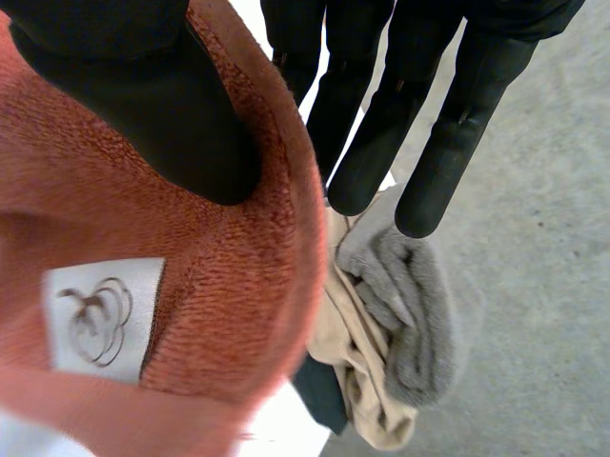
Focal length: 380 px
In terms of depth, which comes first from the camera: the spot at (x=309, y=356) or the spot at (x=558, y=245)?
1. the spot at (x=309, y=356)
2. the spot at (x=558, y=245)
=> 1. the spot at (x=309, y=356)
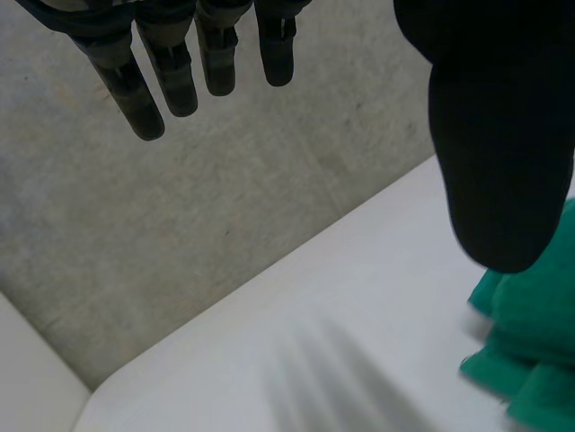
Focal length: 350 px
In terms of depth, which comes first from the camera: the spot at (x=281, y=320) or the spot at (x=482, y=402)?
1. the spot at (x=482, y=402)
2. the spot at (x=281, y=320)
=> 1. the spot at (x=482, y=402)
